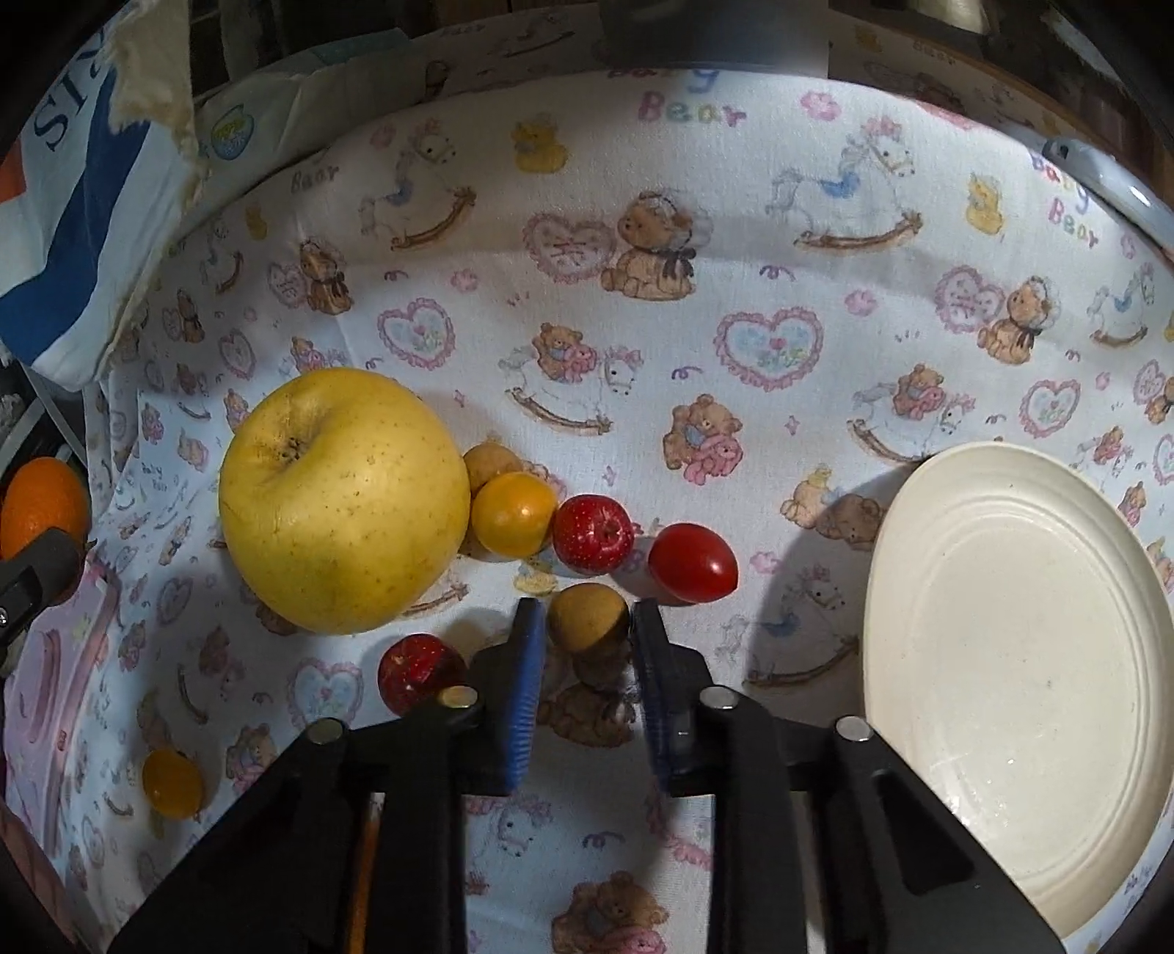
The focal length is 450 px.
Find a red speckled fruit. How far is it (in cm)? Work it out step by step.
Pixel: (593, 533)
Opposite edges: (560, 505), (623, 562)
Size in pixels = sqrt((623 - 560)^2 + (562 - 505)^2) = 85 px
True size: about 2.7 cm
Distance = focal length * true size / size in pixels = 450 * 2.7 / 85 = 14.3 cm
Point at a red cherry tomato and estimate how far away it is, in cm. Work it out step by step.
Pixel: (694, 563)
Opposite edges: (653, 544), (738, 586)
Size in pixels = sqrt((738 - 653)^2 + (586 - 544)^2) = 95 px
True size: about 2.9 cm
Distance = focal length * true size / size in pixels = 450 * 2.9 / 95 = 13.7 cm
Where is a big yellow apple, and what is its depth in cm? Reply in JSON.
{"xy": [340, 500], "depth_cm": 9.8}
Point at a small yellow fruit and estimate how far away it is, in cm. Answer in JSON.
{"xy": [513, 514], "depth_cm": 14.3}
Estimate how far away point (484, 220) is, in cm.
11.9
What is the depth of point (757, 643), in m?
0.126
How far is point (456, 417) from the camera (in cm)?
18.5
